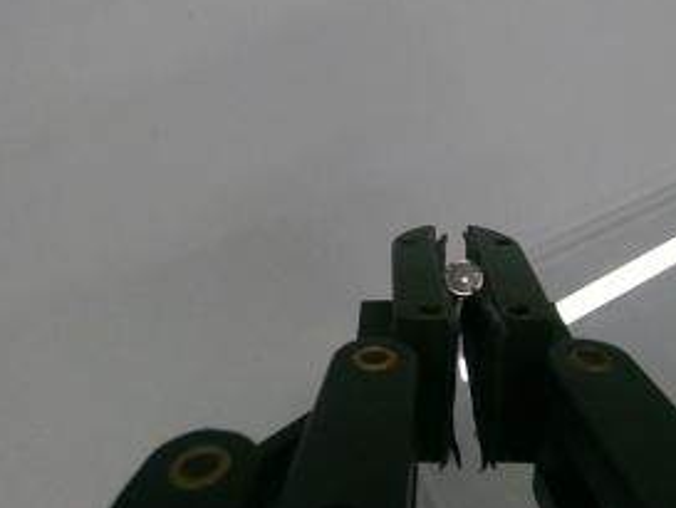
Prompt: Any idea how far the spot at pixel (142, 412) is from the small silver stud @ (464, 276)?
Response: That's roughly 10.0 cm.

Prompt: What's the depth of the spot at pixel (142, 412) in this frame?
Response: 14.8 cm or so.

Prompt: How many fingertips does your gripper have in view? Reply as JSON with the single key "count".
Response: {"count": 2}

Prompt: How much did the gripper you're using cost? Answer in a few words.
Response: Can't tell from the photo.

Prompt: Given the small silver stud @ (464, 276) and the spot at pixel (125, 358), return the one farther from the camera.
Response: The spot at pixel (125, 358) lies farther out.

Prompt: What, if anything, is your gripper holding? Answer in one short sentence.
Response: It's holding a small, round, shiny object between its fingertips.

